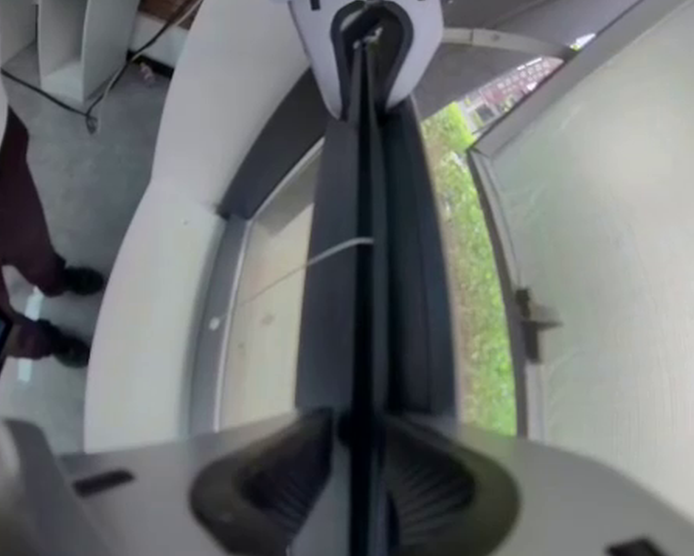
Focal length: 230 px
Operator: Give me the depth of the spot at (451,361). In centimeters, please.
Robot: Approx. 10.6 cm
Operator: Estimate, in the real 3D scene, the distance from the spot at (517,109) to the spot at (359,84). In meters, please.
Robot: Approx. 0.376 m
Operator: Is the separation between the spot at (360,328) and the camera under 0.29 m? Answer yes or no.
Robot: Yes
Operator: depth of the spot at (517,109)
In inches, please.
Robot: Approx. 13.4 in
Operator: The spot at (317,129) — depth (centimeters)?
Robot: Approx. 49.4 cm
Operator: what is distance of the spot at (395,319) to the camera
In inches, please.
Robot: Approx. 5.0 in
